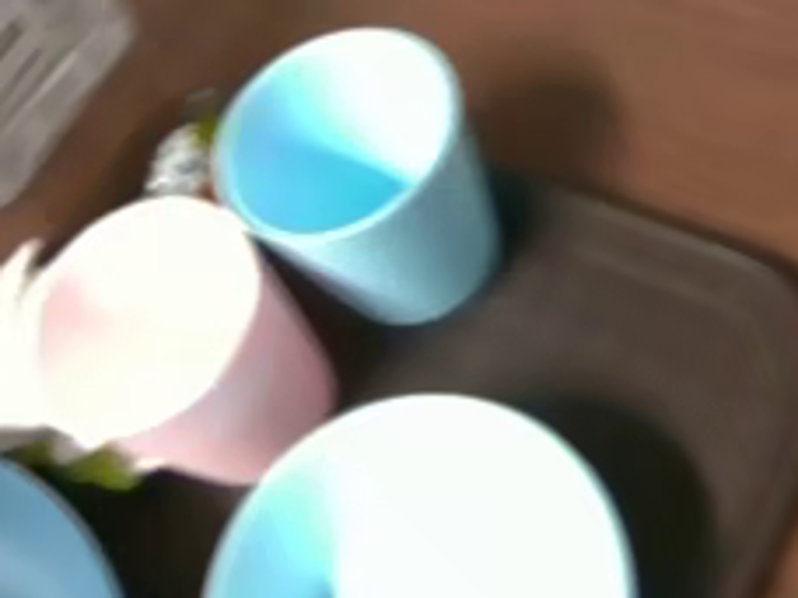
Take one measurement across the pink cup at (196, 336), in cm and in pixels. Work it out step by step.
Physical size ≈ 7.5 cm
Endpoints: (58, 426), (278, 284)
Apparent size = √((278 - 58)² + (426 - 284)²) = 262 px
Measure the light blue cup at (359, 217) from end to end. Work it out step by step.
Physical size ≈ 9.7 cm
Endpoints: (312, 39), (388, 322)
Apparent size = √((388 - 312)² + (322 - 39)²) = 293 px
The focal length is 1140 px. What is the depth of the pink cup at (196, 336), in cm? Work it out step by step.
Depth = focal length · physical size / apparent size = 1140 · 7.5 / 262 = 32.6 cm
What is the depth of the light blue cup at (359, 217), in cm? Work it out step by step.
Depth = focal length · physical size / apparent size = 1140 · 9.7 / 293 = 37.7 cm
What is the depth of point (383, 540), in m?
0.355
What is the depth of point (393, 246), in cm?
34.2
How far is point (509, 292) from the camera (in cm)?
39.7
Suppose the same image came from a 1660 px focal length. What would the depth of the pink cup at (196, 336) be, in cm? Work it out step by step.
Depth = focal length · physical size / apparent size = 1660 · 7.5 / 262 = 47.5 cm
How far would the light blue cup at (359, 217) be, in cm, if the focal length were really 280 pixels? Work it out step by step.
Depth = focal length · physical size / apparent size = 280 · 9.7 / 293 = 9.3 cm
